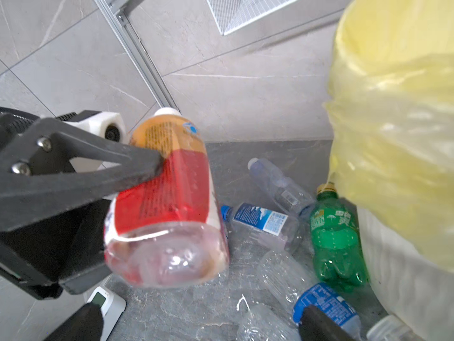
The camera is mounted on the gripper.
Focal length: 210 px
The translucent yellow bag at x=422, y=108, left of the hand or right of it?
Right.
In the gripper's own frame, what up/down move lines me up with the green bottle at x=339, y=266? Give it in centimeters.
12 centimeters down.
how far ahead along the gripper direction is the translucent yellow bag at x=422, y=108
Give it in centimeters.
Approx. 2 centimeters.
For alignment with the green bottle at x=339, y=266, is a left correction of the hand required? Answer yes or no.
No.
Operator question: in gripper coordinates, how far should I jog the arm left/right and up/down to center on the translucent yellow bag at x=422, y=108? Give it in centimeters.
8 centimeters to the right, 8 centimeters up.
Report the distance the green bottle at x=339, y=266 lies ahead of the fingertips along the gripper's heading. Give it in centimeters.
Approx. 14 centimeters.
